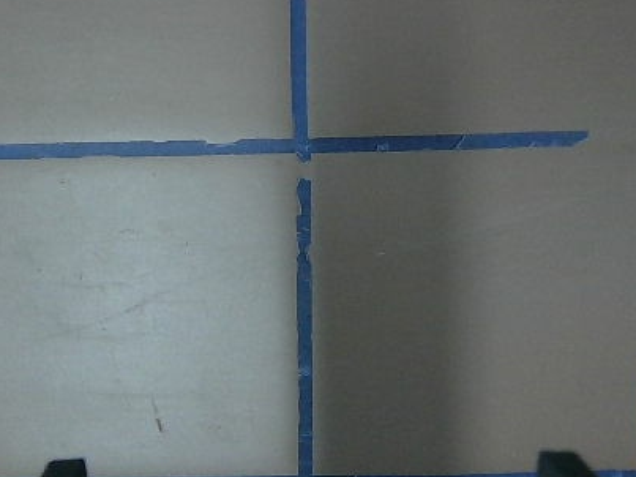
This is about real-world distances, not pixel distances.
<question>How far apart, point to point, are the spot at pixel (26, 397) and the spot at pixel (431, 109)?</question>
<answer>34.2 centimetres</answer>
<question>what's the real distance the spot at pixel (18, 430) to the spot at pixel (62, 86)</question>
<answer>24.5 centimetres</answer>
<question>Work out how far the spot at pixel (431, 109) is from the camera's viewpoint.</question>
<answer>48.4 centimetres</answer>
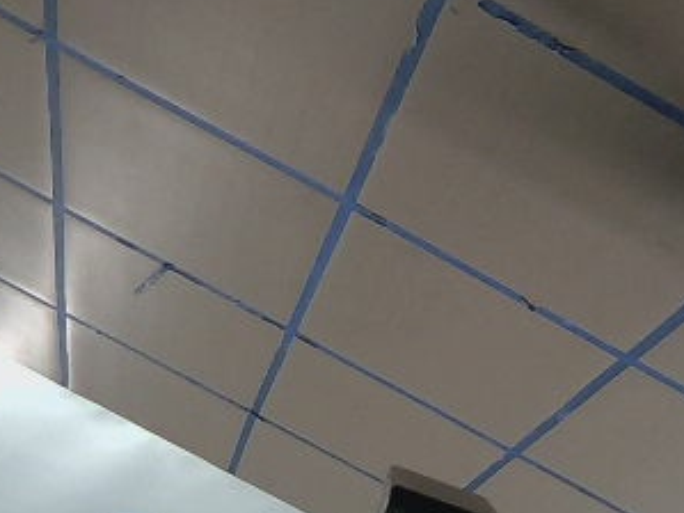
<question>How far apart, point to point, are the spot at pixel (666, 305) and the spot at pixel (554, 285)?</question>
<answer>8.1 centimetres</answer>
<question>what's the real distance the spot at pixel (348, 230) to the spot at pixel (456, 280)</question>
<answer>9.0 centimetres</answer>
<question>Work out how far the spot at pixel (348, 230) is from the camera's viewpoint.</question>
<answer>81.6 centimetres</answer>
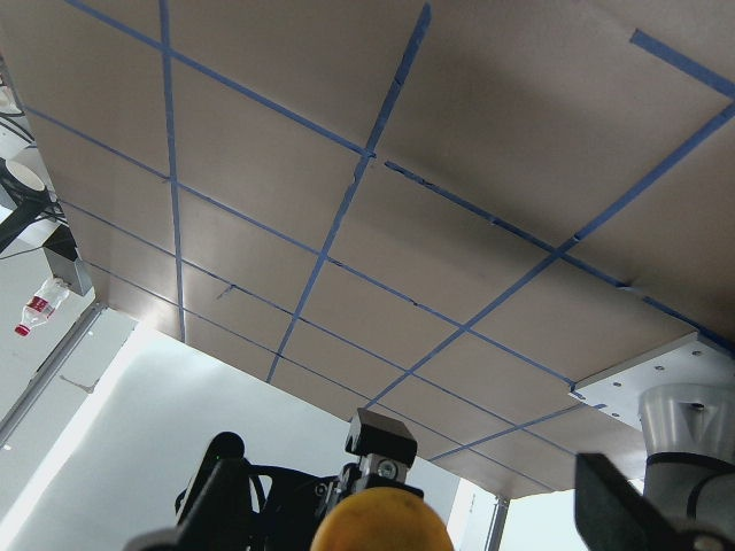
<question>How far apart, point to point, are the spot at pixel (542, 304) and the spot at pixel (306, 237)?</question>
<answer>33.5 centimetres</answer>
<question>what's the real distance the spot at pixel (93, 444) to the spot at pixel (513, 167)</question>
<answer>230.1 centimetres</answer>
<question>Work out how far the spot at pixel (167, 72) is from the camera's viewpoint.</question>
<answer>59.3 centimetres</answer>
